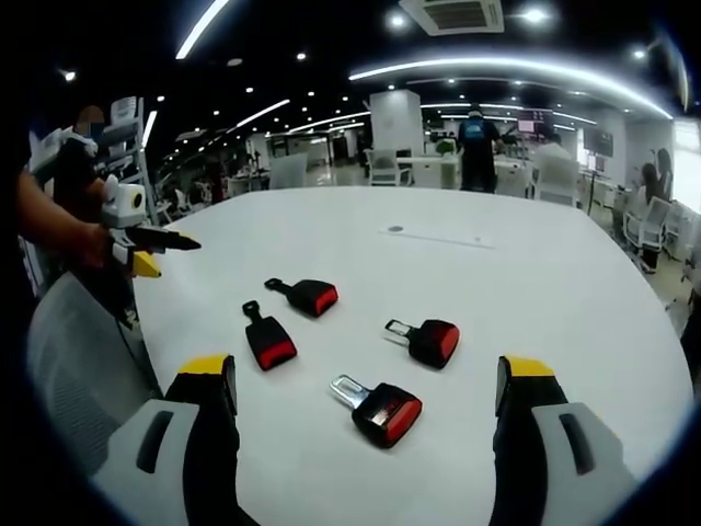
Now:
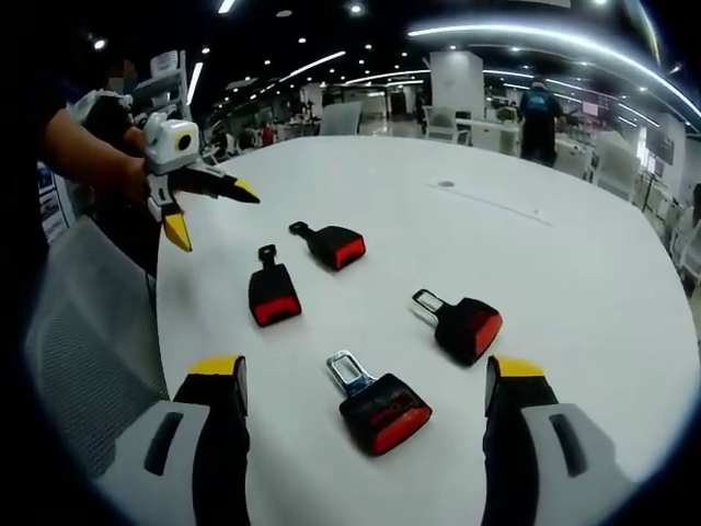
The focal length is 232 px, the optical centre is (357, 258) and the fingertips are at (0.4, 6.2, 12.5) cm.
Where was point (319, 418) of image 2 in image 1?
[335, 430]
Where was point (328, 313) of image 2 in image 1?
[318, 351]
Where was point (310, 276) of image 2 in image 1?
[295, 324]
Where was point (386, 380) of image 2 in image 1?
[381, 388]
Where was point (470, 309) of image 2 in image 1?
[432, 327]
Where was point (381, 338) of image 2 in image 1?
[367, 361]
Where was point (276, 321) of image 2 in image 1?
[277, 364]
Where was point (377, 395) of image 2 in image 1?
[378, 399]
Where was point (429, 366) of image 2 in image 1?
[409, 374]
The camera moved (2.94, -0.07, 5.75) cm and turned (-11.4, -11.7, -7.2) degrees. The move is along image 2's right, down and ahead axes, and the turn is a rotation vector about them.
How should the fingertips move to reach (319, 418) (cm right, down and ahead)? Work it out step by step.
Same point in image 1: (335, 430)
Lens distortion: too large to triangulate
Estimated depth ≈ 14.7 cm
Right of the camera ≈ -2.9 cm
Down from the camera ≈ 12.4 cm
Offset = (right, down, depth) - fingertips = (-2.9, 12.4, 14.7) - (0.4, 6.2, 12.5) = (-3.3, 6.2, 2.2) cm
Is that point where the fingertips would close? no
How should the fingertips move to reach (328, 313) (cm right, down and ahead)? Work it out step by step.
Same point in image 1: (318, 351)
Lens distortion: too large to triangulate
Estimated depth ≈ 23.5 cm
Right of the camera ≈ -3.0 cm
Down from the camera ≈ 5.8 cm
Offset = (right, down, depth) - fingertips = (-3.0, 5.8, 23.5) - (0.4, 6.2, 12.5) = (-3.4, -0.4, 11.0) cm
Is that point where the fingertips would close? no
